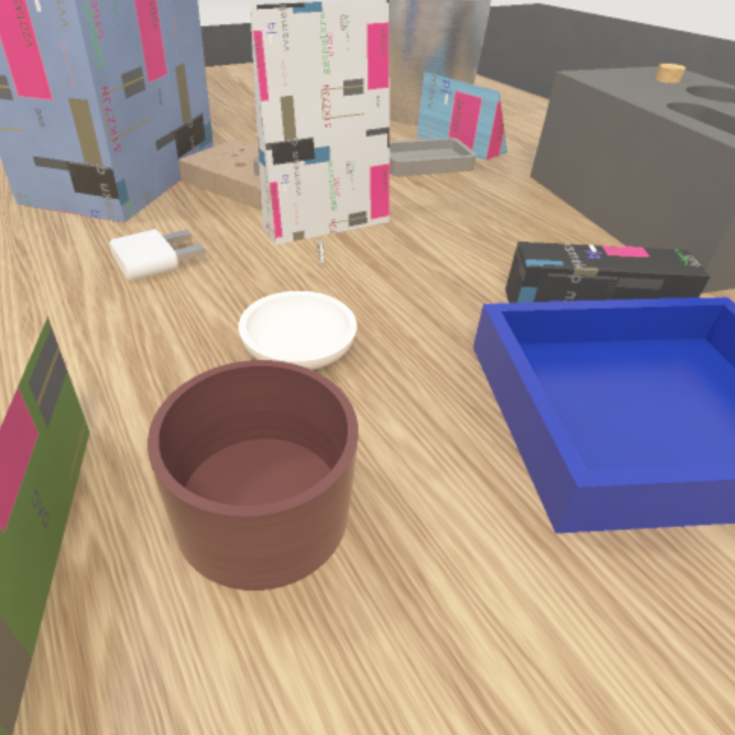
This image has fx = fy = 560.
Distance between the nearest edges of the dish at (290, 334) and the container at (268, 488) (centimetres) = 4
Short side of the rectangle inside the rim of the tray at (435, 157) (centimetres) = 4
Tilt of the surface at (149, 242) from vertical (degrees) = 90
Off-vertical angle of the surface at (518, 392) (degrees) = 1
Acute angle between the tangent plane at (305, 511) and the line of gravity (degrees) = 0
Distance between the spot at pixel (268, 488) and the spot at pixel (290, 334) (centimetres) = 10
